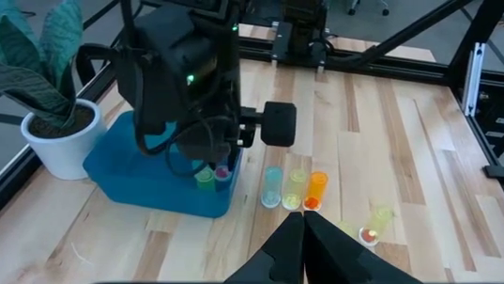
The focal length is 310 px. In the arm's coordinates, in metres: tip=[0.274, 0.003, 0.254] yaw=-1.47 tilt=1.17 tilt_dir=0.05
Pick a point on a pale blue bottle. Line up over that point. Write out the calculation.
Pale blue bottle: pixel (271, 186)
Going straight down, the gripper lands: below the image
Gap right in the image ≈ 0.002 m
Gap up in the image ≈ 0.213 m
Image right, in the arm's axes = (cos(yaw), sin(yaw)) = (cos(-1.47), sin(-1.47)) = (0.101, -0.995)
Image up, in the arm's axes = (-sin(yaw), cos(yaw)) = (0.995, 0.101)
Move = gap right · image right + gap up · image up = 0.002 · (0.101, -0.995) + 0.213 · (0.995, 0.101) = (0.212, 0.020) m
Target = tip + move = (0.274, 0.003) + (0.212, 0.020) = (0.486, 0.023) m
Length of the move = √(0.212² + 0.020²) = 0.213 m
Lined up to begin with (within 0.02 m)? 0.213 ≥ 0.02, so no
